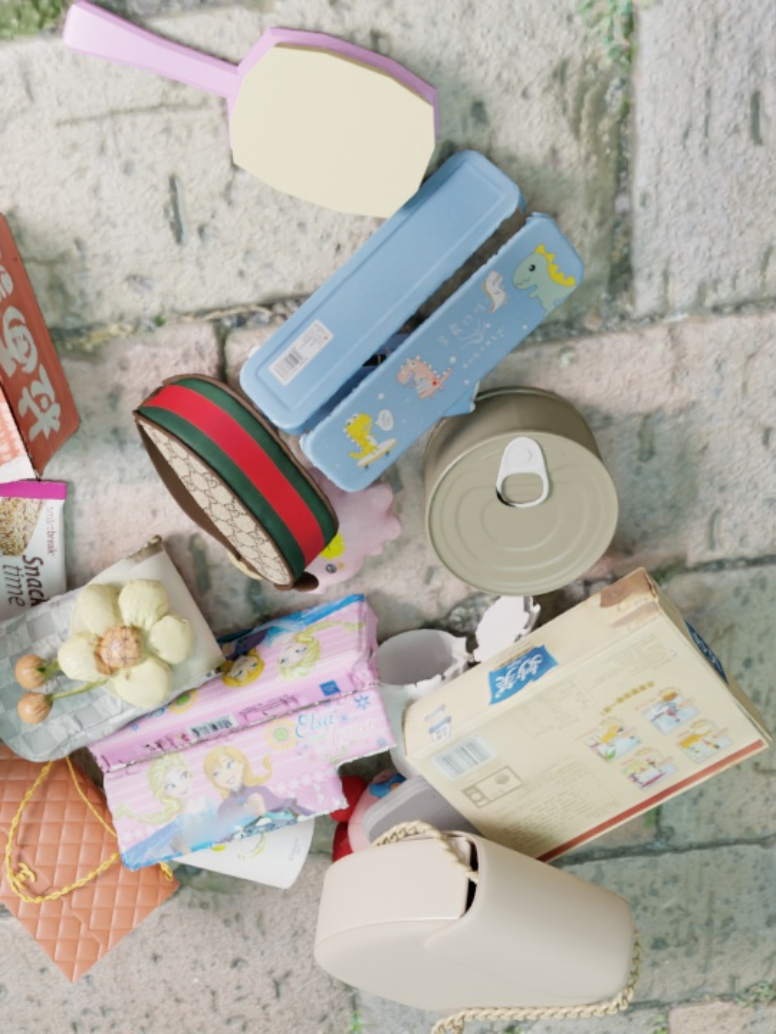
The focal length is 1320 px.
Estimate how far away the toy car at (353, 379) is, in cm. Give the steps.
Opposite edges: (261, 414), (475, 385)
Physical size ≈ 14.2 cm
Apparent size = √((475 - 261)² + (414 - 385)²) = 216 px
Depth = focal length · physical size / apparent size = 1320 · 14.2 / 216 = 86.8 cm
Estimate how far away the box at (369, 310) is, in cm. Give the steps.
Opposite edges: (308, 459), (550, 217)
Physical size ≈ 21.0 cm
Apparent size = √((550 - 308)² + (459 - 217)²) = 342 px
Depth = focal length · physical size / apparent size = 1320 · 21.0 / 342 = 81.1 cm
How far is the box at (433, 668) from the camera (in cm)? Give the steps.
Opposite edges: (532, 597), (396, 767)
Physical size ≈ 16.3 cm
Apparent size = √((532 - 396)² + (767 - 597)²) = 218 px
Depth = focal length · physical size / apparent size = 1320 · 16.3 / 218 = 98.7 cm
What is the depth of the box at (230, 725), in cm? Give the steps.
Opposite edges: (103, 774), (381, 692)
Physical size ≈ 21.0 cm
Apparent size = √((381 - 103)² + (774 - 692)²) = 290 px
Depth = focal length · physical size / apparent size = 1320 · 21.0 / 290 = 95.6 cm
